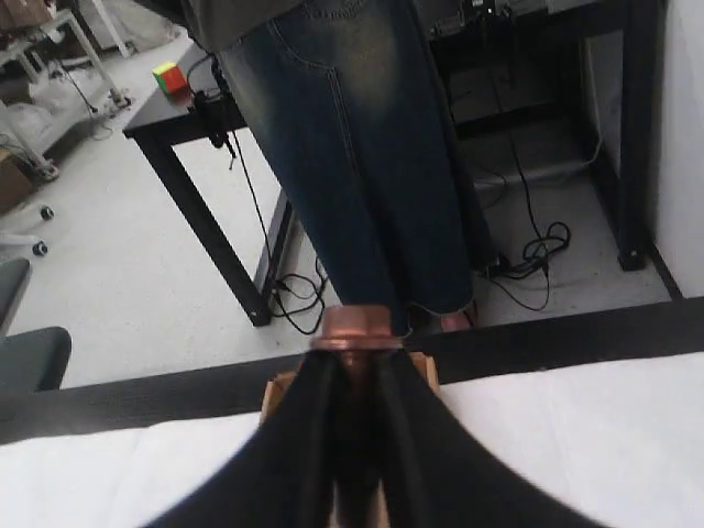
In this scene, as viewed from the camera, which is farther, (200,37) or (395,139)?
(395,139)

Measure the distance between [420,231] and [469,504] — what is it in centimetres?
104.7

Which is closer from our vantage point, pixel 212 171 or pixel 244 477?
pixel 244 477

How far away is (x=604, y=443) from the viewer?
409 millimetres

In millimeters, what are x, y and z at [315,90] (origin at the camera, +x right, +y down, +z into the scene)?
(-61, -241, 880)

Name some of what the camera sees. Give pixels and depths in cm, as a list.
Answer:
- copper-coloured metal bolt (354, 326): 11.1 cm

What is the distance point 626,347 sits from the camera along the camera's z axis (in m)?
0.467

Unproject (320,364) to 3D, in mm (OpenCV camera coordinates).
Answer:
(-6, 25, 107)

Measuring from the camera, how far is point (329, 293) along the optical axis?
5.600 ft

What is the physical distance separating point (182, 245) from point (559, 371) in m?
1.916

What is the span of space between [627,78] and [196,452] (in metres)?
1.091

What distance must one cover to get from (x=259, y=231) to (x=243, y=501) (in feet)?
6.712

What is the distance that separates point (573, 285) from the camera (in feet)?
4.748

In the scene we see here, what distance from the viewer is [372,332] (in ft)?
0.363

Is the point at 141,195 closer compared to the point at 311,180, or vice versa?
the point at 311,180

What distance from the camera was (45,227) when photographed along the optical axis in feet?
8.785

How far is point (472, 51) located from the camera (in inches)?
42.79

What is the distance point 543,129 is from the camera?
2044 millimetres
